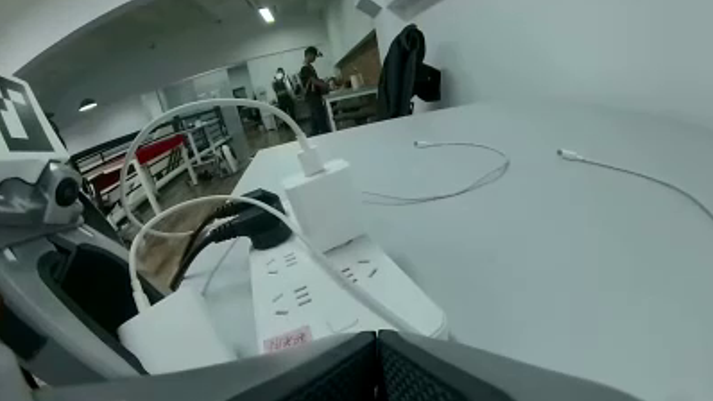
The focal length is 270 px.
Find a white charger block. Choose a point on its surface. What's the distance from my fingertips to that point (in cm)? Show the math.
Where the fingertips would meet: pixel (369, 325), depth: about 10.7 cm
White charger block: pixel (325, 201), depth: about 17.4 cm
Ahead = object depth - fingertip depth = 17.4 - 10.7 = 6.7 cm
Right of the fingertips: about -3.3 cm
Down from the fingertips: about -5.2 cm
Straight-line distance = sqrt(ahead^2 + right^2 + down^2) = sqrt(6.7^2 + (-3.3)^2 + (-5.2)^2) = 9.1 cm
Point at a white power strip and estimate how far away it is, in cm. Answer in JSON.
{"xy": [301, 307], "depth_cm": 14.1}
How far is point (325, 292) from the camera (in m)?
0.149
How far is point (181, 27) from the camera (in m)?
3.929
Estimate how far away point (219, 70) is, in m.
4.482
